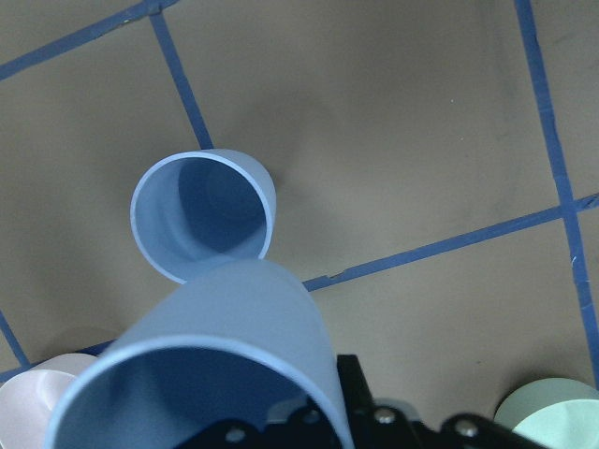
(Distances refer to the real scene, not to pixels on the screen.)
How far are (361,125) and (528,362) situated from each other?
0.24 m

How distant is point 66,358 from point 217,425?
0.33 metres

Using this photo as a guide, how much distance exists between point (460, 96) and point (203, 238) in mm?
210

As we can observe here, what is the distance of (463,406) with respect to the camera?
37.9cm

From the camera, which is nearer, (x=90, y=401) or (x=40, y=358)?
(x=90, y=401)

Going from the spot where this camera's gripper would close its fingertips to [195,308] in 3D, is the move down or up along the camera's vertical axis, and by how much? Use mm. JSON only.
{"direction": "up", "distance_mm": 32}

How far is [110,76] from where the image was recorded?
0.33 m

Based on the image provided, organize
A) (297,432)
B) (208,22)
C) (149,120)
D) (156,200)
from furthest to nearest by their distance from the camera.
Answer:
(149,120), (208,22), (156,200), (297,432)

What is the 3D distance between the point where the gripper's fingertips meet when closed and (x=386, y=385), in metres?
0.24

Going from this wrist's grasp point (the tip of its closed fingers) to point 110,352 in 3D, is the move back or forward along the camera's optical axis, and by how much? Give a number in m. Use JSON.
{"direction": "back", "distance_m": 0.043}

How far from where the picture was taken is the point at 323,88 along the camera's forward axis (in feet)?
1.04

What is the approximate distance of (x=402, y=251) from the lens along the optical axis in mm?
345

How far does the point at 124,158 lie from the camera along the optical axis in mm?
341

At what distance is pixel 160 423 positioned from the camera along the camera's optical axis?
0.16 metres

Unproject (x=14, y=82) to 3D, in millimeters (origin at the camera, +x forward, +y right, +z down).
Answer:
(331, -220, -109)

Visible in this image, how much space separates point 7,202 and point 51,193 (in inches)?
1.64

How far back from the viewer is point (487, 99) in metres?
0.31

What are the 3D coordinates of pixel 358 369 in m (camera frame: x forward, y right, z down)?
(0.144, 0.019, 0.048)

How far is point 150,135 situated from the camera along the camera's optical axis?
1.098 feet

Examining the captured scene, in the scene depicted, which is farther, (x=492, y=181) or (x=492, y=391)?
(x=492, y=391)

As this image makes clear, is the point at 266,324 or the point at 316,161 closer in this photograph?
the point at 266,324

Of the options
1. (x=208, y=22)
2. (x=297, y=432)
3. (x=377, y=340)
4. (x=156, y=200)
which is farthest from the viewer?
(x=377, y=340)

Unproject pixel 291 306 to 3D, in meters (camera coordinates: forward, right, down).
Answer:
(0.157, -0.004, 0.030)

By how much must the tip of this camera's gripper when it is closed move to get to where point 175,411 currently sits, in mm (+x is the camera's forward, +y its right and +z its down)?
(7, -60, 14)

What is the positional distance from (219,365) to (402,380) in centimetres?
23.0

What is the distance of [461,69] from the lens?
0.31 m

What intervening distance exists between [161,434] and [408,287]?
0.24 m
